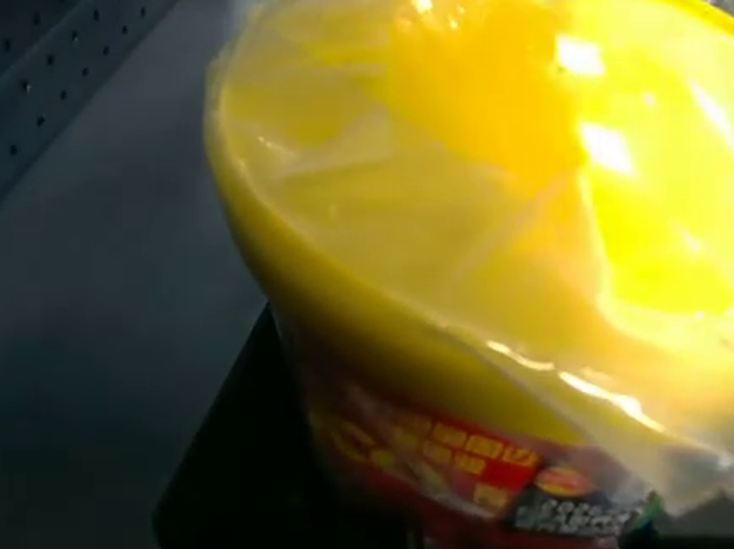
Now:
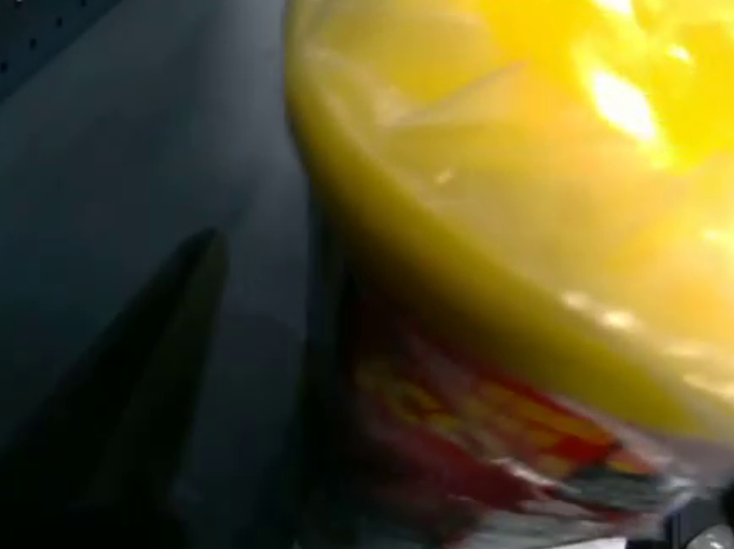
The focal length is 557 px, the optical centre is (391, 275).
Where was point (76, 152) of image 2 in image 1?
[94, 231]
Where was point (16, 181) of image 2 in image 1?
[36, 268]
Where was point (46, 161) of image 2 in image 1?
[64, 243]
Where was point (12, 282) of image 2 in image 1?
[44, 377]
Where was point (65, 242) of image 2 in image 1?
[92, 328]
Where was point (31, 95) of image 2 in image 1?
[42, 174]
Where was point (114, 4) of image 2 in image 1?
[114, 68]
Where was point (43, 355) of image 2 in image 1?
[82, 453]
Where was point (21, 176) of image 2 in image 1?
[41, 262]
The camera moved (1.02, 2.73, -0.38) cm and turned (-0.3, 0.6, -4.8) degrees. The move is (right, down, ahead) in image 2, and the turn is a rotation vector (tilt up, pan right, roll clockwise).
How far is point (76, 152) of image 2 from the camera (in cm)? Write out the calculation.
Same point in image 1: (94, 231)
Lens distortion: small
Corrected for the turn = (94, 231) rotated by (0.3, -0.6, 4.8) degrees = (91, 203)
Disparity in y = 203 − 152 = 51 px
Pixels from centre = 203 − 275 = -72 px
Depth = (focal length × move down − pixels from centre × move ahead) ÷ disparity = (557 × 2.73 − (-72) × (-0.38)) ÷ 51 = (1520.61 − 27.36) ÷ 51 = 1493.25 ÷ 51 = 29.3 cm
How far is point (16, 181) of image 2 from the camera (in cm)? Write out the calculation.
Same point in image 1: (36, 268)
Lens distortion: small
Corrected for the turn = (36, 268) rotated by (0.3, -0.6, 4.8) degrees = (30, 235)
Disparity in y = 235 − 181 = 54 px
Pixels from centre = 235 − 275 = -40 px
Depth = (focal length × move down − pixels from centre × move ahead) ÷ disparity = (557 × 2.73 − (-40) × (-0.38)) ÷ 54 = (1520.61 − 15.2) ÷ 54 = 1505.41 ÷ 54 = 27.9 cm
